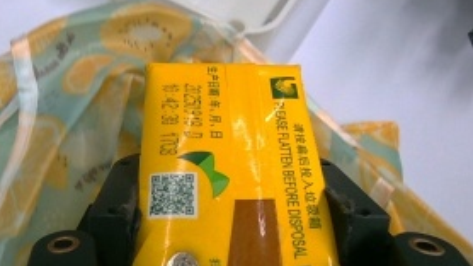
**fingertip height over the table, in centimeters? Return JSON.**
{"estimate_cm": 11.6}

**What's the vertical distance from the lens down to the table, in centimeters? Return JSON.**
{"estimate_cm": 22.1}

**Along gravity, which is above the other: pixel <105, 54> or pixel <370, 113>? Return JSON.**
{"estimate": "pixel <105, 54>"}

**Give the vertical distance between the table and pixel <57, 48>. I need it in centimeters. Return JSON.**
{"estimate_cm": 9.3}

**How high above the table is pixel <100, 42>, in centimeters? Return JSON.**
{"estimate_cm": 8.6}

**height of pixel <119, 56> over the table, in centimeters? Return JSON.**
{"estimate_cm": 8.5}

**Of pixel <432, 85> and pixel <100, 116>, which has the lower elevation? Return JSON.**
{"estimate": "pixel <432, 85>"}

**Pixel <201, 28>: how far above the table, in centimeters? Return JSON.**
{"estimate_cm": 7.8}

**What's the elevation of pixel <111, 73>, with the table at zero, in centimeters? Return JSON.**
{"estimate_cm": 8.9}

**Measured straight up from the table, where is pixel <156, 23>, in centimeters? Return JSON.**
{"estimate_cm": 8.3}

